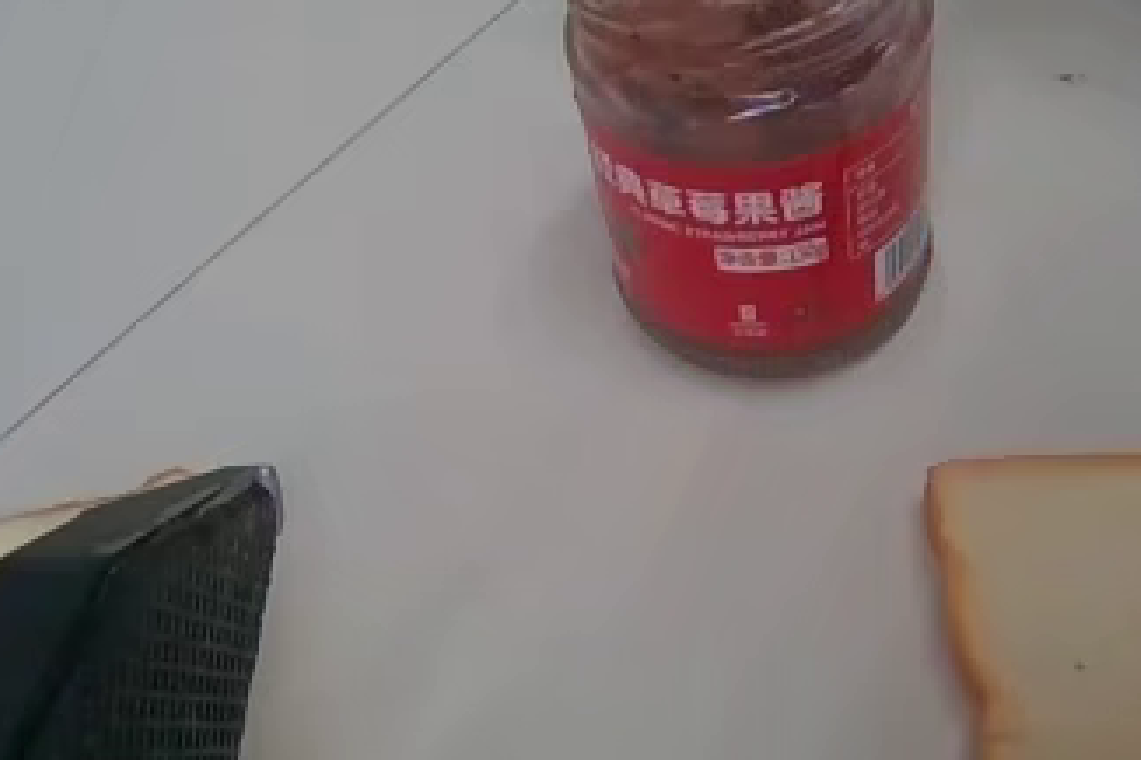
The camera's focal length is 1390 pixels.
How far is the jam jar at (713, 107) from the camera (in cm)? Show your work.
Actual span ≈ 5.2 cm
Endpoints: (585, 126), (928, 76)
Span in pixels = √((928 − 585)² + (126 − 76)²) = 347 px
Depth = focal length × actual span ÷ span in pixels = 1390 × 5.2 ÷ 347 = 20.8 cm
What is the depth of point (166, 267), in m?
0.29
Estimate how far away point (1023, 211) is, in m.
0.26
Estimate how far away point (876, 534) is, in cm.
21.8
